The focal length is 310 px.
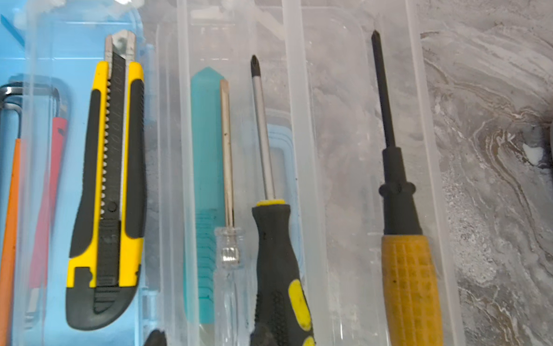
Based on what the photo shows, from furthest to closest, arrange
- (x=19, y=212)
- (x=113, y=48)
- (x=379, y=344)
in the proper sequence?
(x=379, y=344), (x=19, y=212), (x=113, y=48)

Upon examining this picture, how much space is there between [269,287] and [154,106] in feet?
0.411

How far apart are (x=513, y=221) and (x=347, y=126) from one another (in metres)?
0.174

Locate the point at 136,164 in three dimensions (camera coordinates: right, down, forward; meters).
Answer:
(-0.079, -0.004, 0.164)

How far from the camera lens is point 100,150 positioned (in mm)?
159

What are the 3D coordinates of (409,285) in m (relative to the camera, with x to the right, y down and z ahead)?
(0.059, 0.049, 0.163)

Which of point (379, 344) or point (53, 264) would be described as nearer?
point (53, 264)

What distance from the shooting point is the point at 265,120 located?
0.537ft

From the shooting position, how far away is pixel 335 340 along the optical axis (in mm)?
282

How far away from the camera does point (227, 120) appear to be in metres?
0.158

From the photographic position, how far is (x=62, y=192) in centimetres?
22.3

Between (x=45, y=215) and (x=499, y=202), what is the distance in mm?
406

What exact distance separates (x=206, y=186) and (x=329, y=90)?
0.190 meters

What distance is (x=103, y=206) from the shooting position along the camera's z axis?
6.12 inches

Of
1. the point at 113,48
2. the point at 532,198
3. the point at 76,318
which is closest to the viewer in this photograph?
the point at 76,318

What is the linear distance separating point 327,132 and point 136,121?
0.606ft

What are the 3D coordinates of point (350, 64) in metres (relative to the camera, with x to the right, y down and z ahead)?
(0.067, -0.098, 0.323)

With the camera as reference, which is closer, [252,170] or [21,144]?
[252,170]

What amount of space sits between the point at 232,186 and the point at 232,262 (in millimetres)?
34

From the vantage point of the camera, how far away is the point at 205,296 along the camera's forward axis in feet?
0.501

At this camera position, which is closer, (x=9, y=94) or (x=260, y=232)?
(x=260, y=232)

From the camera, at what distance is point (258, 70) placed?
0.554 ft

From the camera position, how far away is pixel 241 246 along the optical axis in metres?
0.150
